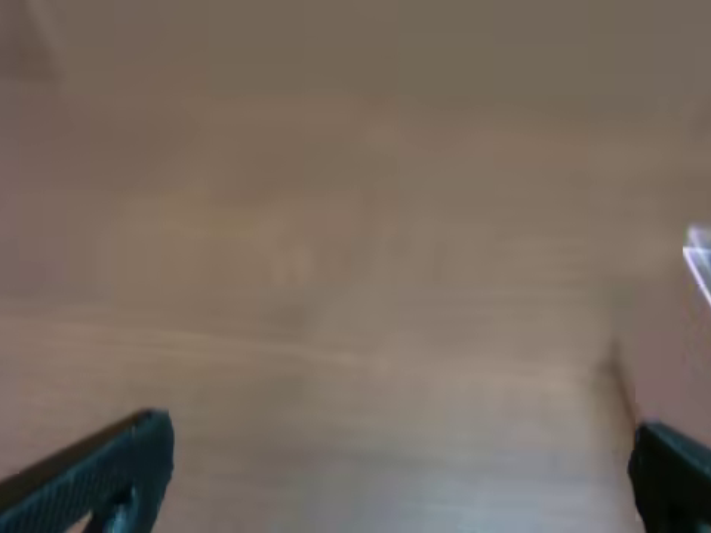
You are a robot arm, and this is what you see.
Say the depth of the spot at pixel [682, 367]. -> Around 24.4cm.
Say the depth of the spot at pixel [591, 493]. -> Around 24.9cm.
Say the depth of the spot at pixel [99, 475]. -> Around 7.7cm.
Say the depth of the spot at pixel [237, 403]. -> Around 28.7cm.
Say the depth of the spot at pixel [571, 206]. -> Around 43.6cm.
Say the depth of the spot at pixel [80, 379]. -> Around 29.8cm.
